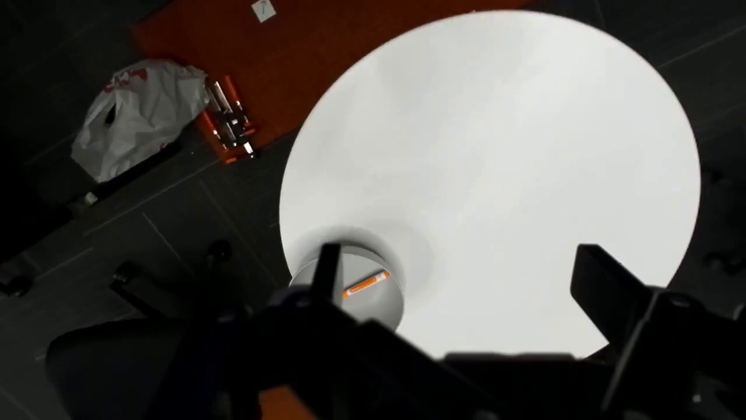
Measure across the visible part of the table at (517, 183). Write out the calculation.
Physical size ~ 59.2 cm
Opposite edges: (281, 184), (700, 183)
Apparent size = sqrt((700 - 281)**2 + (184 - 183)**2) = 419 px
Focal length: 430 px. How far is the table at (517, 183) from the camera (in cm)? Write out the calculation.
Distance from the camera = focal length * physical size / apparent size = 430 * 59.2 / 419 = 60.8 cm
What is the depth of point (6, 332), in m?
1.88
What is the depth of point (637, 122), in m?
0.57
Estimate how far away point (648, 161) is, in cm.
59.5
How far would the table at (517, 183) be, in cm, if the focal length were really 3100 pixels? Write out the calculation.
Distance from the camera = focal length * physical size / apparent size = 3100 * 59.2 / 419 = 438.0 cm
